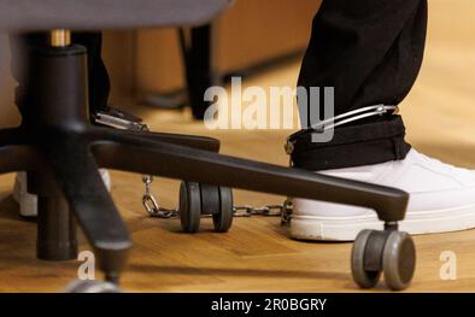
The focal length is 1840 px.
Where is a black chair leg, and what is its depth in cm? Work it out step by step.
Position in the image: (241, 174)
Opposite edges: (92, 145), (405, 205)
Size in pixels = √((405 − 92)² + (205 − 145)²) = 319 px
Physical size ≈ 37.9 cm
Depth = focal length × physical size / size in pixels = 1840 × 37.9 / 319 = 218.6 cm
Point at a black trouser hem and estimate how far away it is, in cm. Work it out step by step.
Position in the image: (353, 146)
Opposite edges: (292, 158), (404, 136)
Size in pixels = √((404 − 292)² + (158 − 136)²) = 114 px
Physical size ≈ 15.0 cm
Depth = focal length × physical size / size in pixels = 1840 × 15.0 / 114 = 242.1 cm
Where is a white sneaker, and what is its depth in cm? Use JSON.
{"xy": [426, 200], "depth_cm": 244.8}
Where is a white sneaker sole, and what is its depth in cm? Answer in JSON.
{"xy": [408, 224], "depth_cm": 244.3}
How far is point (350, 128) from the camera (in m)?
2.389
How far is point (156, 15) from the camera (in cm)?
205.8
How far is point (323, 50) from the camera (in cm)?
238.8
